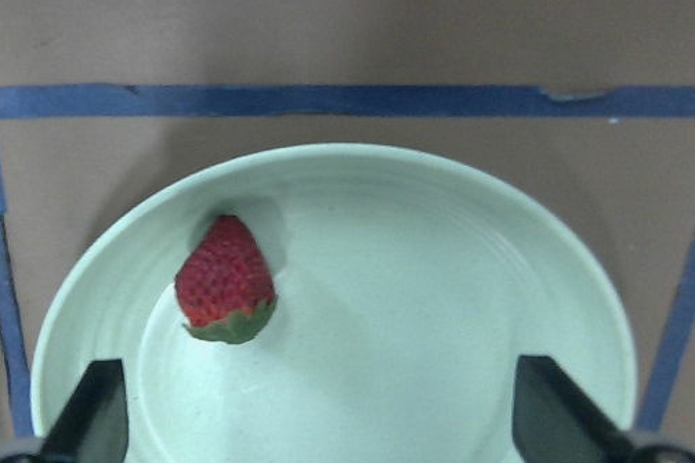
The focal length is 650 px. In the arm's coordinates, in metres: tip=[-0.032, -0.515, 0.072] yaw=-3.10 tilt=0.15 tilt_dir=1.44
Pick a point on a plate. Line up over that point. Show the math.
Plate: pixel (351, 427)
Spot straight below the gripper: (315, 271)
Gap right in the image ≈ 0.013 m
Gap up in the image ≈ -0.066 m
Image right, in the arm's axes = (cos(yaw), sin(yaw)) = (cos(-3.10), sin(-3.10)) = (-0.999, -0.042)
Image up, in the arm's axes = (-sin(yaw), cos(yaw)) = (0.042, -0.999)
Move = gap right × image right + gap up × image up = 0.013 × (-0.999, -0.042) + (-0.066) × (0.042, -0.999) = (-0.016, 0.065) m
New position = tip + move = (-0.032, -0.515) + (-0.016, 0.065) = (-0.048, -0.450) m
Distance to move = √((-0.016)² + 0.065²) = 0.067 m
Lined up before moving (within 0.02 m)? 0.067 ≥ 0.02, so no
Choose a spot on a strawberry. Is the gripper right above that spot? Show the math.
Strawberry: pixel (225, 293)
Spot straight below the gripper: (315, 271)
Gap right in the image ≈ -0.027 m
Gap up in the image ≈ 0.005 m (measured in the arm's xy plane; from this camera angle, the point appears below the landing spot)
Image right, in the arm's axes = (cos(yaw), sin(yaw)) = (cos(-3.10), sin(-3.10)) = (-0.999, -0.042)
Image up, in the arm's axes = (-sin(yaw), cos(yaw)) = (0.042, -0.999)
Move = gap right × image right + gap up × image up = -0.027 × (-0.999, -0.042) + 0.005 × (0.042, -0.999) = (0.027, -0.004) m
New position = tip + move = (-0.032, -0.515) + (0.027, -0.004) = (-0.005, -0.519) m
Distance to move = √(0.027² + (-0.004)²) = 0.027 m
Lined up (within 0.02 m)? 0.027 ≥ 0.02, so no
